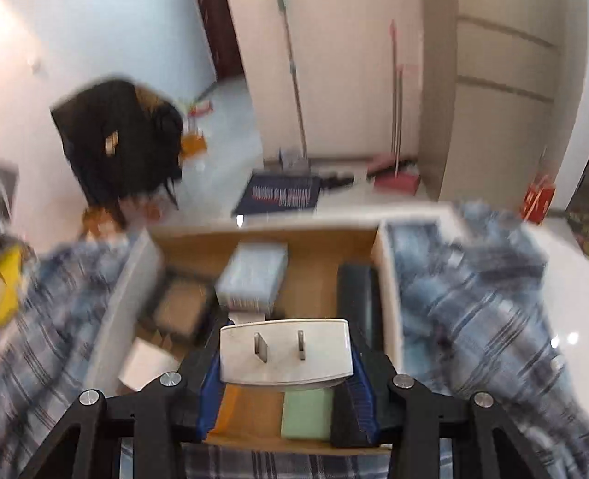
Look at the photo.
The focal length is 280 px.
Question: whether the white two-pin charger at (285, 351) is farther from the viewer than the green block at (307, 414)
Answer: nope

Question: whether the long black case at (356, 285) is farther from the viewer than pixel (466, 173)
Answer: nope

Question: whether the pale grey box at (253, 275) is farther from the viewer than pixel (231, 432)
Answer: yep

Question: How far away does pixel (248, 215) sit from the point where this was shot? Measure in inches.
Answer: roughly 57.4 inches

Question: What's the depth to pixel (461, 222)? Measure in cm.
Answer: roughly 29.0 centimeters

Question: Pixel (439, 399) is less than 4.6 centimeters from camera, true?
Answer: nope

